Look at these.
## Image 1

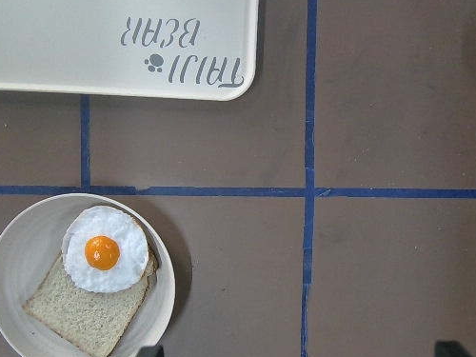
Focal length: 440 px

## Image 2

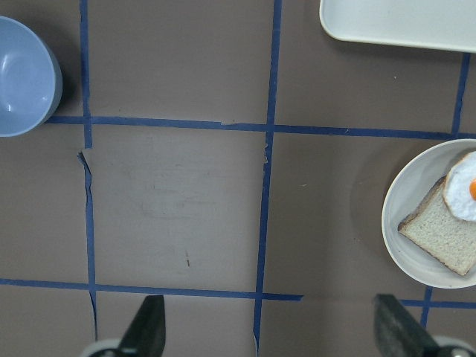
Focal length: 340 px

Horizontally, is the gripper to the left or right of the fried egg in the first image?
right
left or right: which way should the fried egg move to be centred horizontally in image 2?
left
